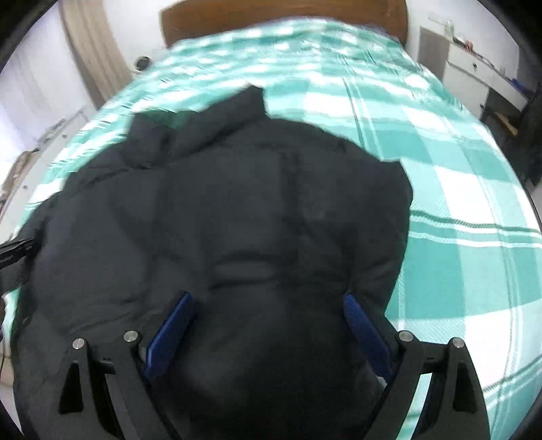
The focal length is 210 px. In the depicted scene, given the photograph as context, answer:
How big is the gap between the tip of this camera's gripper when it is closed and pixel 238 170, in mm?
82

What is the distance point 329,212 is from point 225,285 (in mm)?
76

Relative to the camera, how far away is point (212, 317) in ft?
0.337

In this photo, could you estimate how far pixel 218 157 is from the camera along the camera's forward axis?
0.482 ft

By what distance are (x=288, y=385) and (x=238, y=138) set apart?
20.4 cm

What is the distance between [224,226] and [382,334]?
104 mm

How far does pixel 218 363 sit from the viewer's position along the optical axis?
0.280 feet

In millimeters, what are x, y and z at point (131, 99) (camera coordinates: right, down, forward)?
(-516, -507, 537)

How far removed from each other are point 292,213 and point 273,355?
0.266 ft

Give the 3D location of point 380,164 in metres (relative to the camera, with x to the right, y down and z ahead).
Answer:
(0.085, -0.052, 0.133)

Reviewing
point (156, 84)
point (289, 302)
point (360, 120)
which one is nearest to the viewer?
point (289, 302)

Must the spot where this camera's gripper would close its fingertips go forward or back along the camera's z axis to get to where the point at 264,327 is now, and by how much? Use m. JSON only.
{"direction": "back", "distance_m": 0.032}

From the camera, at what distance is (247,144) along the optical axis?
0.182m

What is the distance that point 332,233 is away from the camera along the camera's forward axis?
0.121 metres

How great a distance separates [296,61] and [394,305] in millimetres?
733

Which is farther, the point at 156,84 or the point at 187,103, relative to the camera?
the point at 156,84

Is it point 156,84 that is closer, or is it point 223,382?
point 223,382

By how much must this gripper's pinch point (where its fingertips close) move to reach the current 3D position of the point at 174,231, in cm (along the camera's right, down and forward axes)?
(-6.5, -3.7, 0.4)

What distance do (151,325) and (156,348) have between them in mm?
13

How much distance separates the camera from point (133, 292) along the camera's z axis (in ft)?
0.401

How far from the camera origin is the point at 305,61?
0.511m

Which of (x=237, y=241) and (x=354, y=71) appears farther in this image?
(x=354, y=71)

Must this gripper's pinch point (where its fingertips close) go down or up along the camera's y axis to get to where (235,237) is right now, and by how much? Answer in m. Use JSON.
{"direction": "up", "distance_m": 0.034}

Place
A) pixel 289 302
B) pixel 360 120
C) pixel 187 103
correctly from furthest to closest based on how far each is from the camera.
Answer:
1. pixel 187 103
2. pixel 360 120
3. pixel 289 302

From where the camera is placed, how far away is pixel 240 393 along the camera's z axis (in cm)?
7.6

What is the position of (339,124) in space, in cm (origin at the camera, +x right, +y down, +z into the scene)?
(9.9, -15.0, 24.6)

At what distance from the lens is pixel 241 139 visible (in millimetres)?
189
